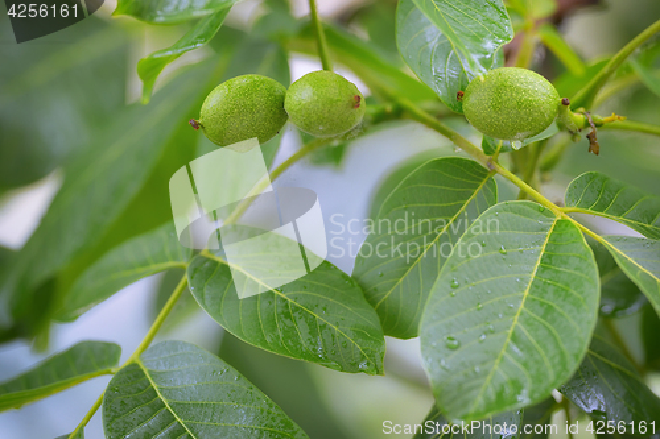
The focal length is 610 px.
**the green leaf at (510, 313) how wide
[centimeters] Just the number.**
5.6

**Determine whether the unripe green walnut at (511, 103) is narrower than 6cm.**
Yep

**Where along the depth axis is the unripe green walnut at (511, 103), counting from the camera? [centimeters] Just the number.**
23.3

